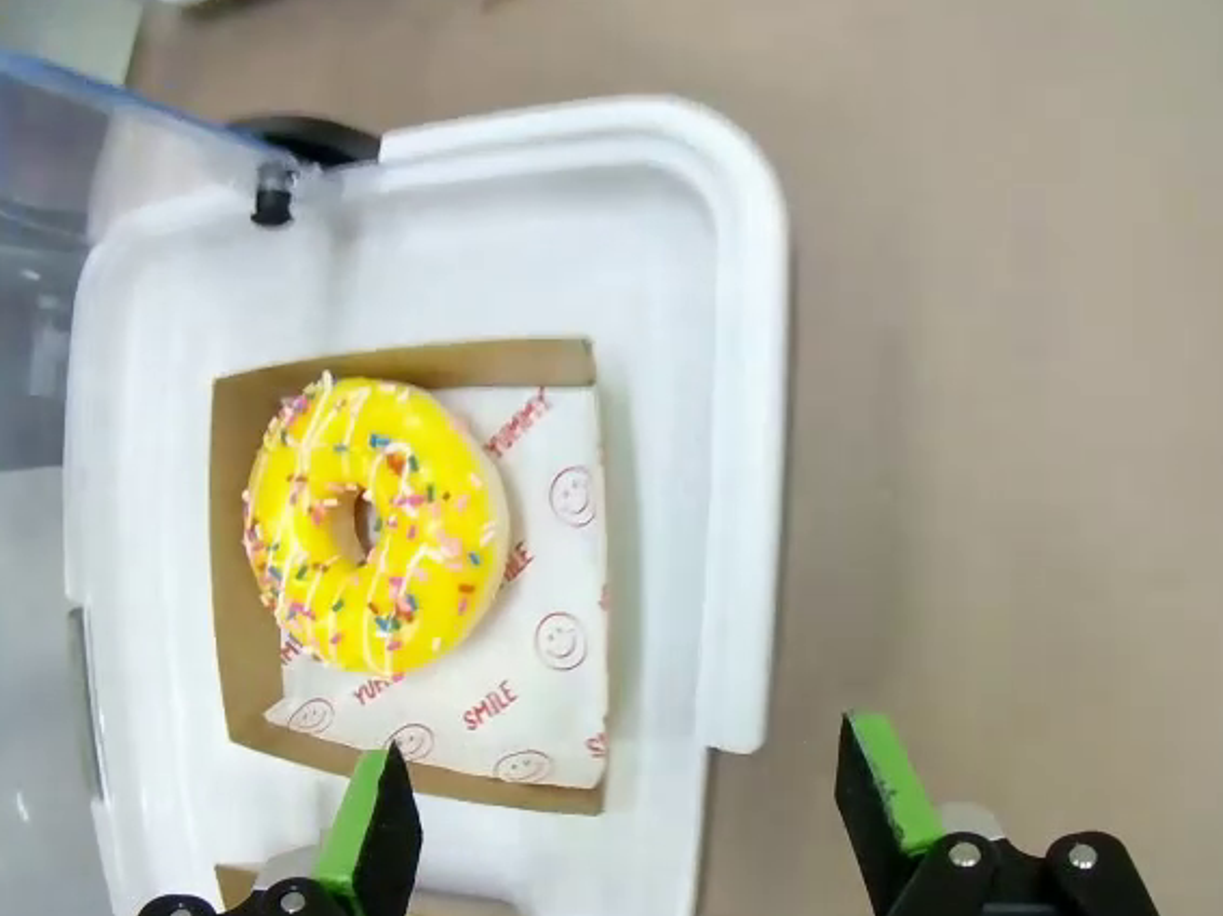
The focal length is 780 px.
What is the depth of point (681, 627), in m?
0.219
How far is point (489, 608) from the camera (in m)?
0.227
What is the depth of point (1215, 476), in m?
0.173
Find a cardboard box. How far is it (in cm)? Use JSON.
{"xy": [247, 400], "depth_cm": 24.9}
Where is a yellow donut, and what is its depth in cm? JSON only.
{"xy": [377, 612], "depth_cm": 21.9}
